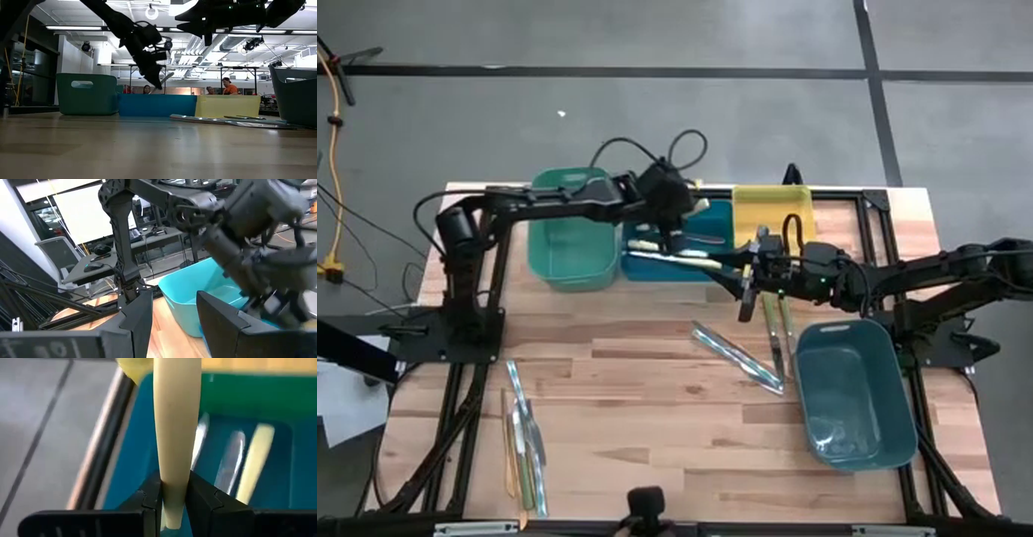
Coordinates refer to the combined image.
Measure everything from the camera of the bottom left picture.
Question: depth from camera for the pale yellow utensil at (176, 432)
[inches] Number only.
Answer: 2.7

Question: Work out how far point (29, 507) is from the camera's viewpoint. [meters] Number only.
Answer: 1.215

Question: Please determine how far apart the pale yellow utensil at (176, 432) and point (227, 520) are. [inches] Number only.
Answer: 1.5

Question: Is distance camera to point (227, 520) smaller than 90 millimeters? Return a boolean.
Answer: true

